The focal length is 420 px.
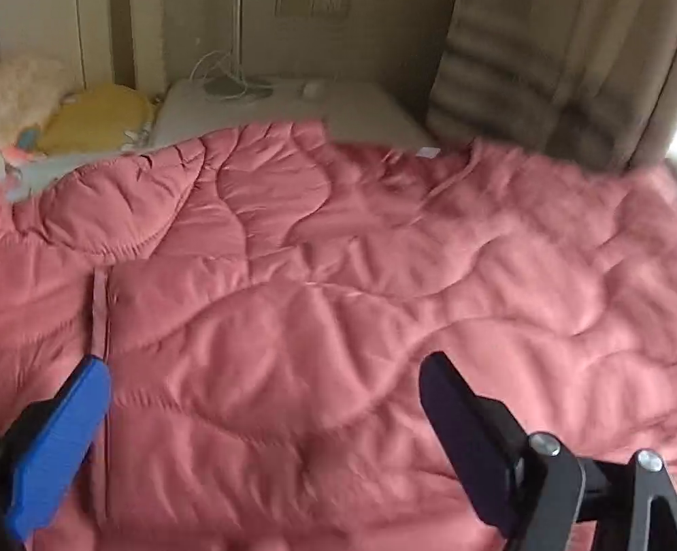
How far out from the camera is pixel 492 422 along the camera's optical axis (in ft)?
0.283

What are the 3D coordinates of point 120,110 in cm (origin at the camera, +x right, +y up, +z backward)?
(-45.9, 35.5, -76.4)

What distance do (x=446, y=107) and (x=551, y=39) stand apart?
11.29 inches

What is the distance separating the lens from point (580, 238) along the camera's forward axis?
0.991ft

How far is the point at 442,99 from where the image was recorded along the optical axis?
0.849 meters

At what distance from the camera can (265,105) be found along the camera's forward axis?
0.836m

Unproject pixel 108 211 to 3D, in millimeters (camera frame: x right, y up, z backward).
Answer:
(-141, 39, -229)

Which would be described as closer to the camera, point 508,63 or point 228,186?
point 228,186

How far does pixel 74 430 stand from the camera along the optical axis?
0.083 meters

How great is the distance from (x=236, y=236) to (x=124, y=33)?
35.26 inches

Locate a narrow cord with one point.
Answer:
[98, 303]

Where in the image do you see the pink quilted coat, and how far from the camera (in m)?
(300, 317), 0.208 m

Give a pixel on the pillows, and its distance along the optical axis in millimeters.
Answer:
(13,105), 600 millimeters

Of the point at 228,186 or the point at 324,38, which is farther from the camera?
the point at 324,38

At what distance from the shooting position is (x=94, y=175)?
0.815 ft

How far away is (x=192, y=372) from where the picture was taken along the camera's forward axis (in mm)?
172

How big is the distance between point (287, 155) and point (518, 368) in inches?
9.05

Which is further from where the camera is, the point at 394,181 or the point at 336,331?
the point at 394,181

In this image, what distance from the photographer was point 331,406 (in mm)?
174

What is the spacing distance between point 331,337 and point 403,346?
1.42 inches
